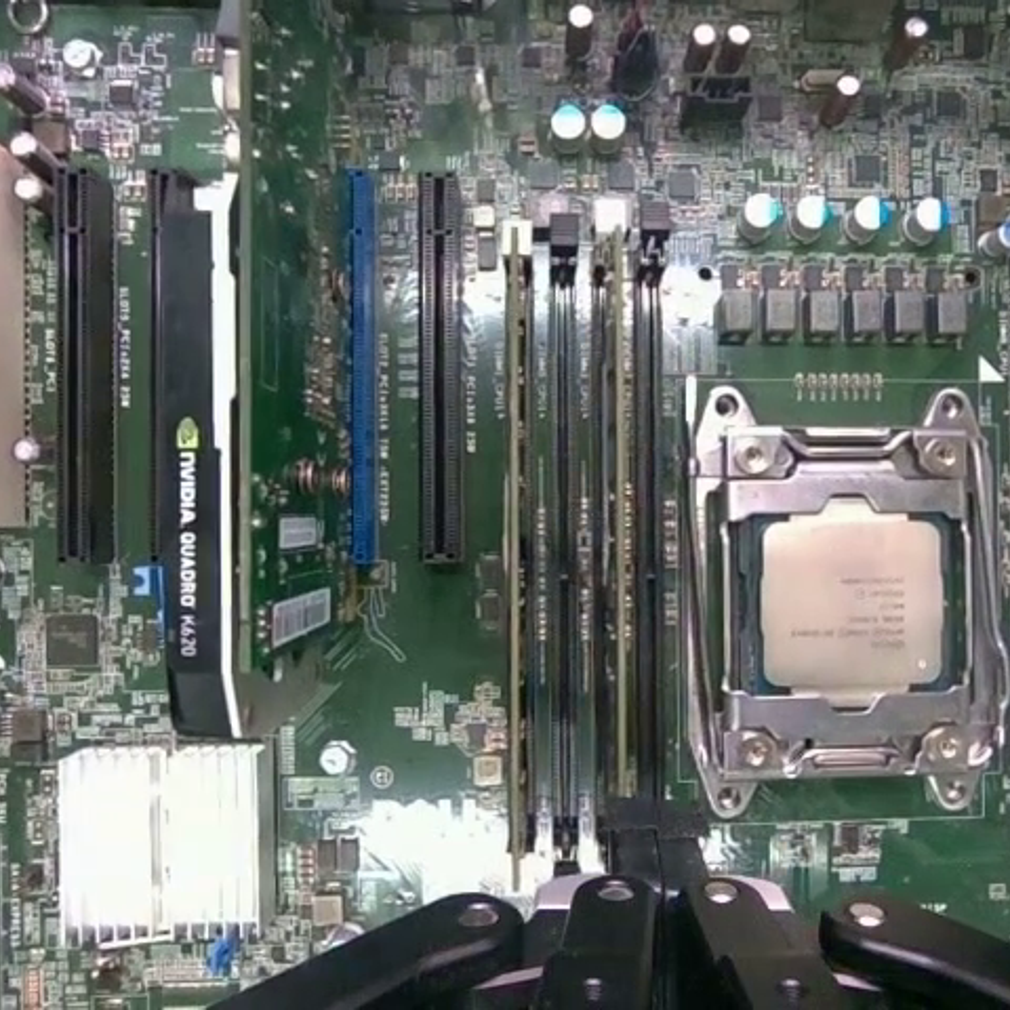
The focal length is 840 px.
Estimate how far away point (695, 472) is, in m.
0.196
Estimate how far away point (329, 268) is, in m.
0.167
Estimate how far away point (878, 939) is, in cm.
9.7
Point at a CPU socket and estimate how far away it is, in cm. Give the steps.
Pixel: (849, 600)
Endpoints: (684, 599), (995, 590)
Span in the image = √((995 − 684)² + (599 − 590)²) = 311 px
Actual span ≈ 7.6 cm
Depth = focal length × actual span ÷ span in the image = 840 × 7.6 ÷ 311 = 20.5 cm
